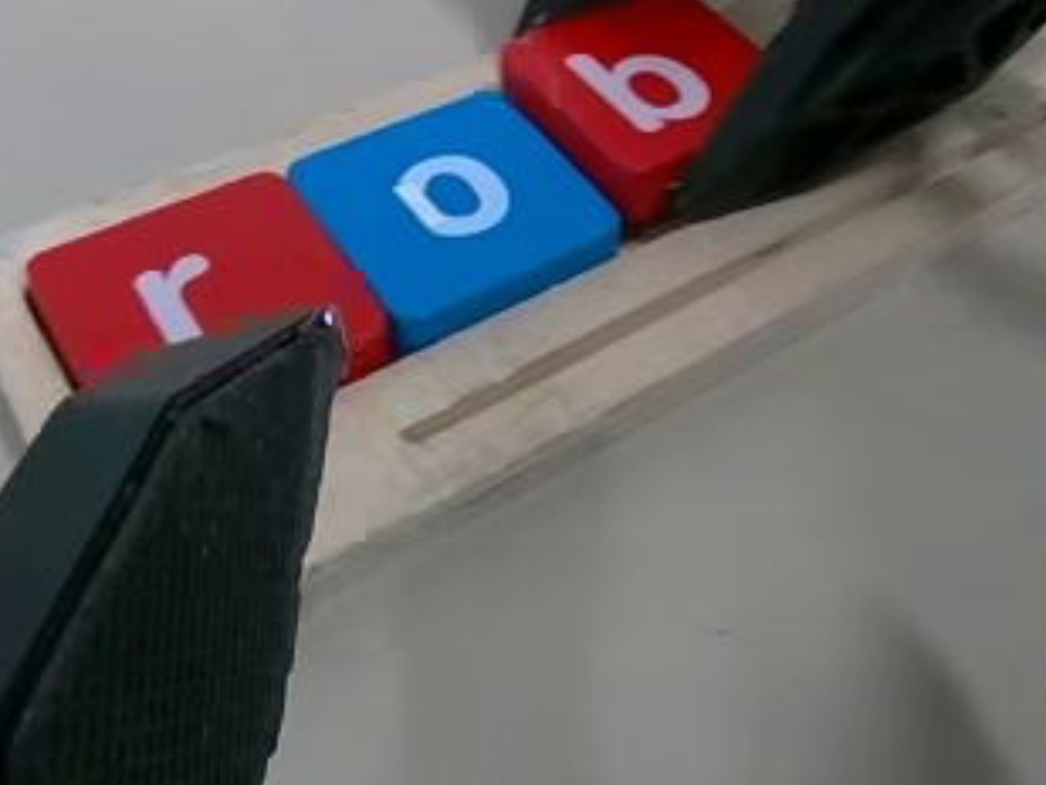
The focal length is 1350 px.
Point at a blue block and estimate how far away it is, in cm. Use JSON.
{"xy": [455, 204], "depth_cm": 16.8}
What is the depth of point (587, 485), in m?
0.15
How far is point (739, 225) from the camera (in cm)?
17.9
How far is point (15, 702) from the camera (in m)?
0.06
